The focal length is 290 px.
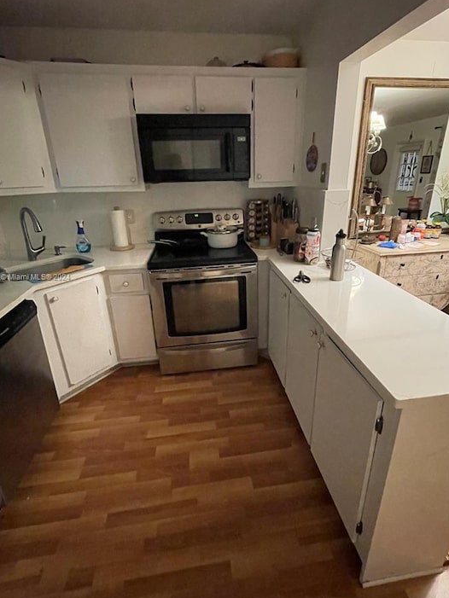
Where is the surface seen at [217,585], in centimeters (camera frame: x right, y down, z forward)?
(-3, 112, 124)

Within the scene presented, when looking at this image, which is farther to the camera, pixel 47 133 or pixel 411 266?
pixel 411 266

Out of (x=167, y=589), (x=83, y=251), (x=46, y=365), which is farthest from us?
(x=83, y=251)

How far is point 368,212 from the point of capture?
2.50 m

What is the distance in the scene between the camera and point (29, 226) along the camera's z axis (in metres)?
2.41

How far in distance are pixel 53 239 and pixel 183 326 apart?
1.40 metres

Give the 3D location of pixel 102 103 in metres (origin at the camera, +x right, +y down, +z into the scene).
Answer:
(-0.85, -1.38, 1.94)

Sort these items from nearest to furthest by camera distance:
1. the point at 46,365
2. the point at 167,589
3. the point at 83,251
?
the point at 167,589
the point at 46,365
the point at 83,251

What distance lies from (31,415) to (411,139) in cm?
337

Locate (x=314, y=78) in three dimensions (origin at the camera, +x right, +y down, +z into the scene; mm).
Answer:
(622, -1525, 1861)

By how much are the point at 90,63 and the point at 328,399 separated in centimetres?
256

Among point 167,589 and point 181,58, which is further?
point 181,58

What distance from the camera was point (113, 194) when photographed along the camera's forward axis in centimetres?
241

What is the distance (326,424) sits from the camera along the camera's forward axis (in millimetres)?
1348

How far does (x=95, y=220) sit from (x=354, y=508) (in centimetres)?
257

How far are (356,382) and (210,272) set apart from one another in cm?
126

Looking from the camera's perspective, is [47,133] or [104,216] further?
[104,216]

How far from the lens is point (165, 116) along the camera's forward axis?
6.15 ft

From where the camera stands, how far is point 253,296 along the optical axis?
86.1 inches

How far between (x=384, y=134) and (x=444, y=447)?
92.6 inches

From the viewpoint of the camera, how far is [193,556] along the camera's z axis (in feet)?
4.34

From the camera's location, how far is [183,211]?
246cm

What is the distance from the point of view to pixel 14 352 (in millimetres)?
1504
